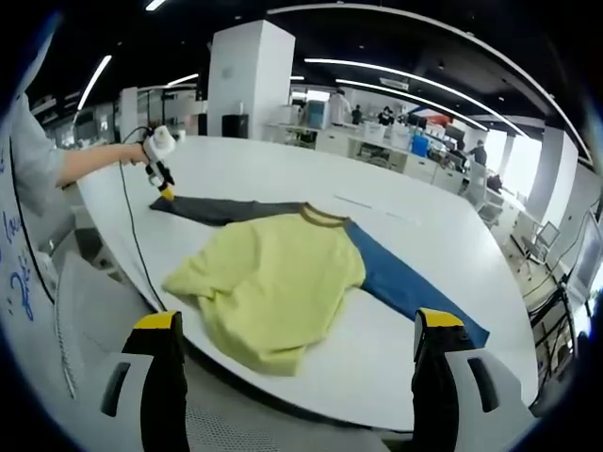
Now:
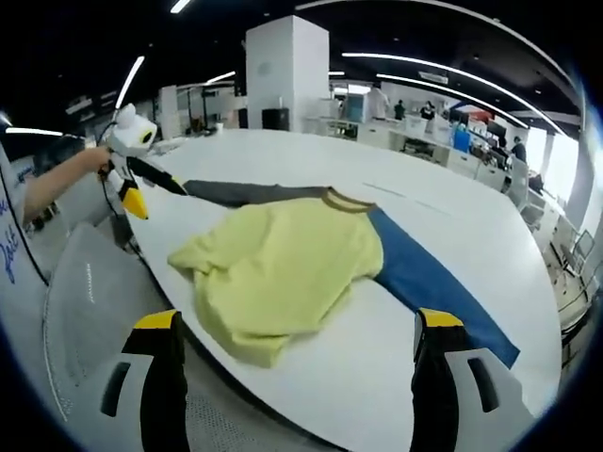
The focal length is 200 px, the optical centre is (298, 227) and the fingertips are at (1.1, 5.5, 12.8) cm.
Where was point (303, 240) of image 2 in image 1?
[293, 257]
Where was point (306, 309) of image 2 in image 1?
[313, 321]
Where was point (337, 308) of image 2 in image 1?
[336, 317]
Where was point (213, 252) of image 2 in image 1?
[210, 276]
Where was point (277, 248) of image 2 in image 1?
[272, 267]
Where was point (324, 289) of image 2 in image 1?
[322, 302]
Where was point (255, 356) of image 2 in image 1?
[280, 368]
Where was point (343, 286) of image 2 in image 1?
[338, 298]
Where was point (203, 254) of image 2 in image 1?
[201, 278]
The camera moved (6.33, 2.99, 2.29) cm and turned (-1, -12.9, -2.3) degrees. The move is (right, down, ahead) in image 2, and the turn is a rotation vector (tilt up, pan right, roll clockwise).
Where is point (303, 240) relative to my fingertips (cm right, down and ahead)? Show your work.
Match in image 1: (293, 257)
Lens distortion: small
Without the rotation = (293, 257) rotated by (1, 12.9, 2.3) degrees = (337, 255)
Shift in x = 337 - 303 = 34 px
Pixels from centre = 337 - 298 = 39 px
Depth = (focal length * move right - pixels from centre * move ahead) / shift = (200 * 6.33 - 39 * 2.29) / 34 = (1266 - 89.31) / 34 = 1176.69 / 34 = 34.6 cm
Right of the camera ≈ 1.0 cm
Down from the camera ≈ 2.4 cm
From the fingertips = (right, down, depth) - fingertips = (1.0, 2.4, 34.6) - (1.1, 5.5, 12.8) = (-0.1, -3.1, 21.8) cm
Would the fingertips close on that exact spot? no
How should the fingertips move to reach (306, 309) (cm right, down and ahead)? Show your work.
Match in image 1: (313, 321)
Lens distortion: small
Without the rotation = (313, 321) rotated by (1, 12.9, 2.3) degrees = (356, 322)
Shift in x = 356 - 306 = 50 px
Pixels from centre = 356 - 298 = 58 px
Depth = (focal length * move right - pixels from centre * move ahead) / shift = (200 * 6.33 - 58 * 2.29) / 50 = (1266 - 132.82) / 50 = 1133.18 / 50 = 22.7 cm
Right of the camera ≈ 1.0 cm
Down from the camera ≈ 10.0 cm
From the fingertips = (right, down, depth) - fingertips = (1.0, 10.0, 22.7) - (1.1, 5.5, 12.8) = (-0.1, 4.5, 9.9) cm
Would the fingertips close on that exact spot? no
